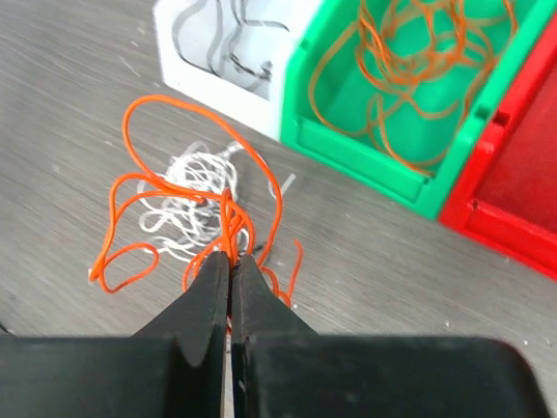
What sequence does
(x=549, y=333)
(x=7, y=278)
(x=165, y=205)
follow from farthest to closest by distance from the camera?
(x=7, y=278) → (x=165, y=205) → (x=549, y=333)

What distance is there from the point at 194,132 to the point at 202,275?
293 mm

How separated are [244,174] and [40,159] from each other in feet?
0.777

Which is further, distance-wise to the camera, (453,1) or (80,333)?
(80,333)

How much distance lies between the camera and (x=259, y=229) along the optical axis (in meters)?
0.360

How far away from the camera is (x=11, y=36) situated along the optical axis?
1.632ft

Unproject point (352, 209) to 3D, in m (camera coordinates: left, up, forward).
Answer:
(-0.054, 0.000, 0.338)

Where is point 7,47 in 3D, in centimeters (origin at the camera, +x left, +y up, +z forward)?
(31.7, 19.0, 49.6)

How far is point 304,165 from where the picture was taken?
14.00 inches

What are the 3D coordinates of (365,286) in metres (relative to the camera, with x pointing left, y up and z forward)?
(-0.061, -0.055, 0.327)

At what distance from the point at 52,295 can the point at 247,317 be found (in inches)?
15.67

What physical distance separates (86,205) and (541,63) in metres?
0.375

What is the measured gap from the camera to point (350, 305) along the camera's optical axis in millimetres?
328

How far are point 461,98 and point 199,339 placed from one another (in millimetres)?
298

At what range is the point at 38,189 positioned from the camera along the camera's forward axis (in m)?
0.446

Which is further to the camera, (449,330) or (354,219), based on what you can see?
(354,219)

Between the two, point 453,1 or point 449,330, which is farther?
point 453,1

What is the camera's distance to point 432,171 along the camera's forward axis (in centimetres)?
32.0

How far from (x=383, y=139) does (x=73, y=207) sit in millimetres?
298

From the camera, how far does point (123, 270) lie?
396 millimetres

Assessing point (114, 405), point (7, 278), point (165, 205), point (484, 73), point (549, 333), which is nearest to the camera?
point (114, 405)

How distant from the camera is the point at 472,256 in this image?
12.13 inches

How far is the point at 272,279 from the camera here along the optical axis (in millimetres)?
347
